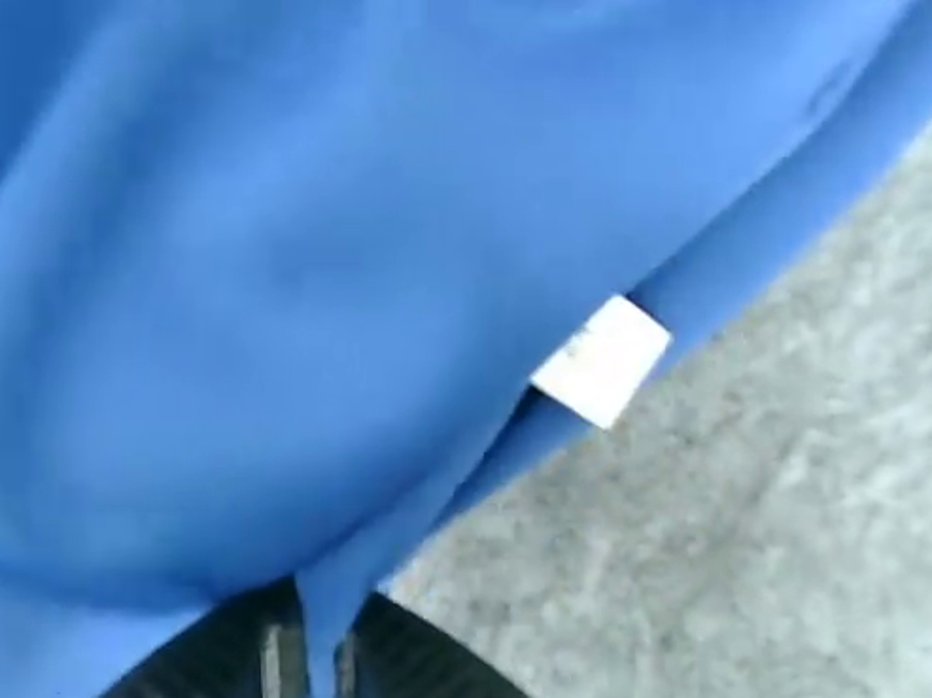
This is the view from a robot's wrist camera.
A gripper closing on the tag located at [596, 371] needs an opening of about 1.6 centimeters.
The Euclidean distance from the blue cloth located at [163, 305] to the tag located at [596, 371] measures 6.2 centimeters.
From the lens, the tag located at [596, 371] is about 12.0 centimeters away.
